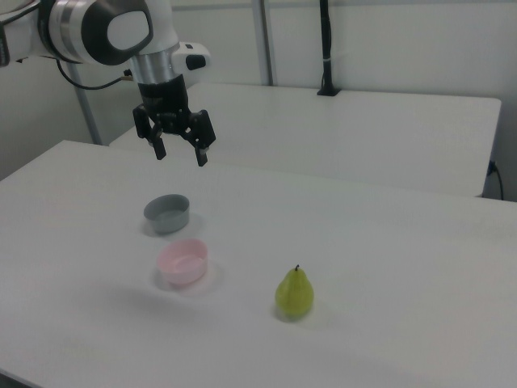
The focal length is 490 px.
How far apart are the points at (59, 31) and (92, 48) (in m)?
0.059
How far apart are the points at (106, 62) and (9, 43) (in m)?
0.131
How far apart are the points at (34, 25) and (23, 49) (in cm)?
3.9
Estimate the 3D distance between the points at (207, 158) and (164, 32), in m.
0.230
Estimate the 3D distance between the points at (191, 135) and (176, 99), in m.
0.071
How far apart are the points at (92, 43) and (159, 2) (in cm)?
12.9
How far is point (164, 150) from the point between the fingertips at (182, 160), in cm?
4.5
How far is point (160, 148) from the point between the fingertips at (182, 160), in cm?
4.8
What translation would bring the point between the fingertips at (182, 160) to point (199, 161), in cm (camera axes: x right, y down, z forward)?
3.7, 0.4, -3.5
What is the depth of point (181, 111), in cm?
82.3
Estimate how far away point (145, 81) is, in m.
0.774
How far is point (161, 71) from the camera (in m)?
0.765
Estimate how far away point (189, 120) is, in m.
0.848
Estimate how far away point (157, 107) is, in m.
0.804
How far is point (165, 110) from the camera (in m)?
0.807
